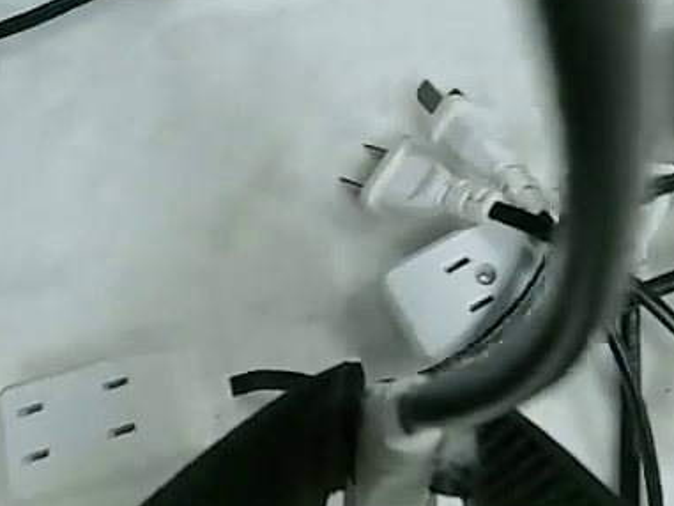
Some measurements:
Checking the white plug at [384, 489] against the outlet socket at [462, 285], the one with less depth is the white plug.
Comparing how far the point at [545, 499] and the point at [32, 234] are from the camera, the nearer is the point at [545, 499].
Between the point at [545, 499] and the point at [245, 482], the distance is 3.9 centimetres.
Measured in 3D, the distance from the white plug at [384, 489] to the outlet socket at [462, 285] is 9.3 centimetres.
Subtracting the depth of the point at [245, 482] from that of the point at [340, 50] gives 16.1 centimetres.
The estimated depth of the point at [195, 384] from the camera is 22.6 centimetres.
From where the picture was taken, the point at [487, 114] is about 24.1 centimetres away.
